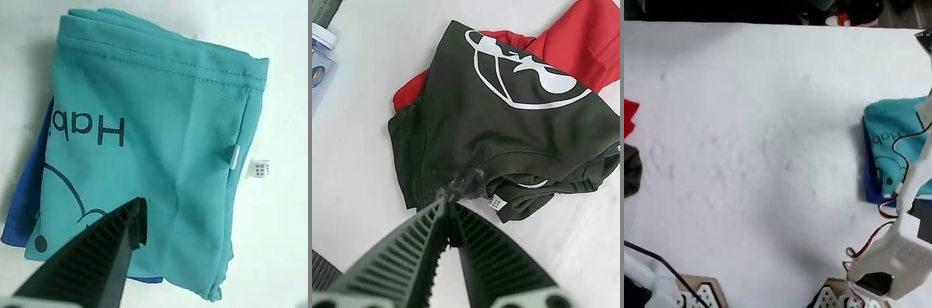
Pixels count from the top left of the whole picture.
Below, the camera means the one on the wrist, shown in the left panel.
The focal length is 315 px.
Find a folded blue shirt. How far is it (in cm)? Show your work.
Pixel: (24, 211)
Edges: (14, 246), (53, 104)
Size in the image = sqrt((53 - 14)^2 + (246 - 104)^2) = 147 px
Physical size ≈ 10.3 cm
Depth = focal length * physical size / size in the image = 315 * 10.3 / 147 = 22.1 cm
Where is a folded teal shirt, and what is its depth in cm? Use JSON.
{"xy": [167, 140], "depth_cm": 19.7}
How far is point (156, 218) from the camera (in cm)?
21.1
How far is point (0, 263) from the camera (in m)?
0.25
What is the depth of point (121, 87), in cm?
19.1
